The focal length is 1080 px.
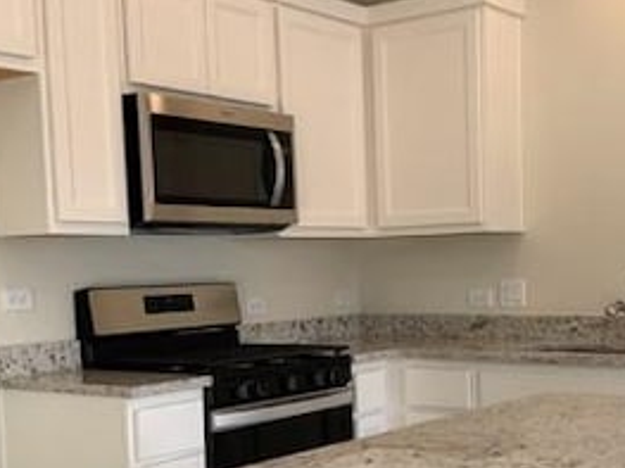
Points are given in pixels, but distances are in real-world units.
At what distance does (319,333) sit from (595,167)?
1391 millimetres

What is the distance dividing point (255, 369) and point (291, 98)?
118 centimetres

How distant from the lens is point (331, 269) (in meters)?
4.91

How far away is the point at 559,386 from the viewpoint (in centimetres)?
378

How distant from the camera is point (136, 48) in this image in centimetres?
358

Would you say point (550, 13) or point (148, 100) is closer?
point (148, 100)

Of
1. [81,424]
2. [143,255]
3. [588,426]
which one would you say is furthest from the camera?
[143,255]

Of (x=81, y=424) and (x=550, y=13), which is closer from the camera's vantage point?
(x=81, y=424)

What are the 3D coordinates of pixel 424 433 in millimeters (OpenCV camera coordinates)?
(215, 384, 2042)

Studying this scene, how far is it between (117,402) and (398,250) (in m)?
2.06

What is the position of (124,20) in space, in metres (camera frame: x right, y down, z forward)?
(-0.59, -0.67, 3.55)

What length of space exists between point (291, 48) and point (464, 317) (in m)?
1.38

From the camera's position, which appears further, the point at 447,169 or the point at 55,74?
the point at 447,169

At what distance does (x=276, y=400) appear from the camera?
3.61 m

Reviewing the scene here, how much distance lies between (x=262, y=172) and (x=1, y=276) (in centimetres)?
100

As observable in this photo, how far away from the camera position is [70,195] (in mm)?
3375

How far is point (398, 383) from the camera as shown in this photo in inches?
166

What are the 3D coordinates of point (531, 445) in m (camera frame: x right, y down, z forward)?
(0.39, 0.38, 1.90)

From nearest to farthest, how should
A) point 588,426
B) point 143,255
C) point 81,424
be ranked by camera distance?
point 588,426 < point 81,424 < point 143,255

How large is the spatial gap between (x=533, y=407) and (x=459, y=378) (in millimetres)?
1700

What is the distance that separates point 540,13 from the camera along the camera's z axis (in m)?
4.48

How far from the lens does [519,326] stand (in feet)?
14.8

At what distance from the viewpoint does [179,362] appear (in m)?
3.61
